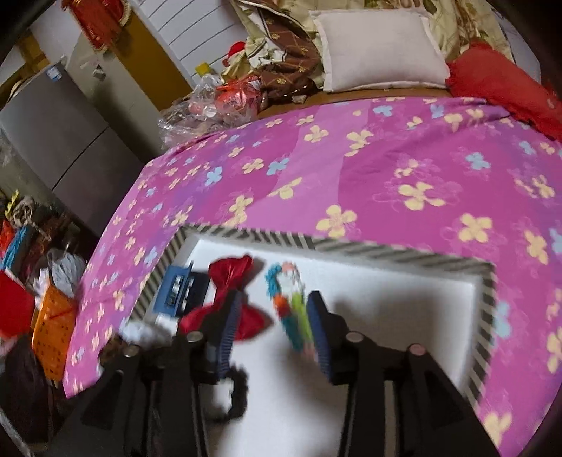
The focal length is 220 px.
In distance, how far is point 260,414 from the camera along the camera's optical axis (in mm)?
129

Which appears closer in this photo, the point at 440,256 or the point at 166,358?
the point at 166,358

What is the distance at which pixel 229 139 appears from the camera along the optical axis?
1.579ft

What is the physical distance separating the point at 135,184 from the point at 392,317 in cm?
73.2

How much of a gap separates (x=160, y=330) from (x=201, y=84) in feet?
2.81

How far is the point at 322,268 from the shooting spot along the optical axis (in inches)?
7.11

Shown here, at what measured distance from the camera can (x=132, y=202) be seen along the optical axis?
1.761 ft

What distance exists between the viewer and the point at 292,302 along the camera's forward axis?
6.71 inches

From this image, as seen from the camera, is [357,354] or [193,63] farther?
[193,63]

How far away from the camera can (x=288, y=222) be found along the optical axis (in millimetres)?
228

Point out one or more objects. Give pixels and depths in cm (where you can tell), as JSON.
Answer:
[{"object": "red bow", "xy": [230, 274], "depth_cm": 20.4}, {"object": "box", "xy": [386, 251], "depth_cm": 13.5}, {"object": "orange basket", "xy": [53, 327]}]

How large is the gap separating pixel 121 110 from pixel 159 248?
150.9 cm

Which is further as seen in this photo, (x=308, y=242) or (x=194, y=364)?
(x=308, y=242)

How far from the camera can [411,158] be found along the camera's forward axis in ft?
0.66

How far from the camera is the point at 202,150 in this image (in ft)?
1.73

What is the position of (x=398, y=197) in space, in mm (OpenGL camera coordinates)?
(130, 44, -189)

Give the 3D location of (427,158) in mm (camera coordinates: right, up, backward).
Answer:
(185, 98, -191)

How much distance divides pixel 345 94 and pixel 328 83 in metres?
0.07
